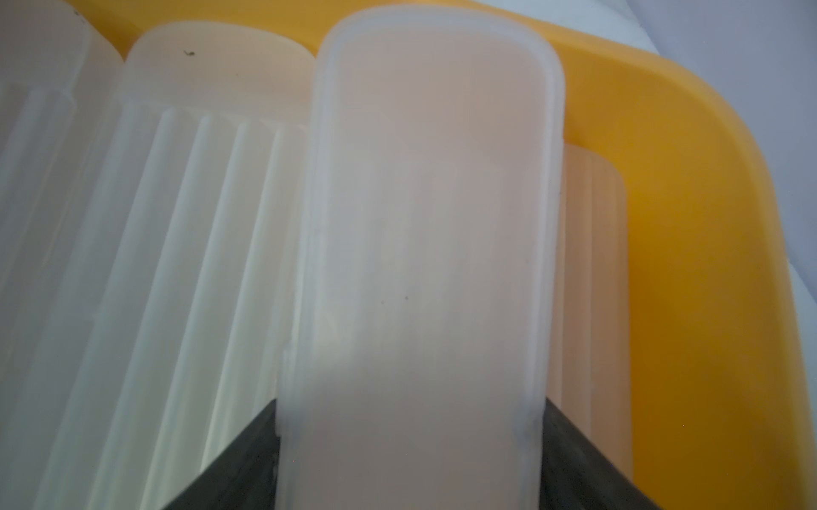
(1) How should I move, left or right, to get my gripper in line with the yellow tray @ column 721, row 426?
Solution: right
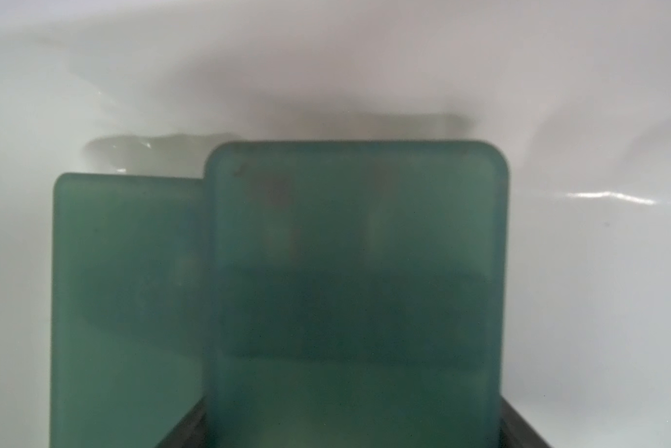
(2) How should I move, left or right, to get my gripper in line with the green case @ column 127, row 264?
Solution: left
